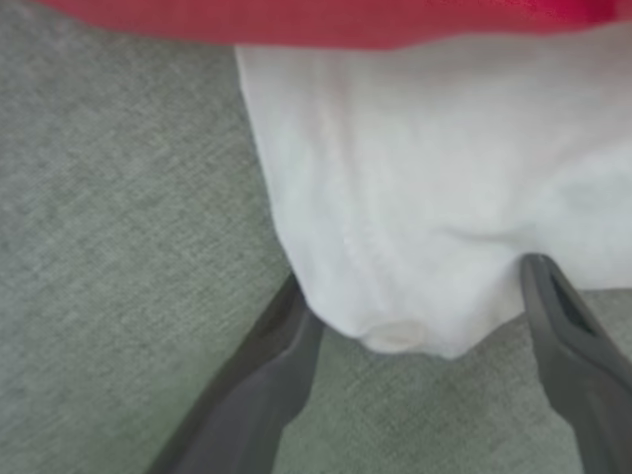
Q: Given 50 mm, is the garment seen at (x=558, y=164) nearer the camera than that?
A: no
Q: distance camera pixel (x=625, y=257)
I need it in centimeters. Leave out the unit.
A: 9.5
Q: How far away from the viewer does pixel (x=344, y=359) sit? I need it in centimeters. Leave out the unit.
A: 10.0
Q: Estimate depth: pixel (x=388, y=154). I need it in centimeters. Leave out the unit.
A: 9.3
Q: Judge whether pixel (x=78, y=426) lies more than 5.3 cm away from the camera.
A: yes
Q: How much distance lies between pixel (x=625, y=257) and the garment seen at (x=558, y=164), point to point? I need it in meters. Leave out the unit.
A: 0.026
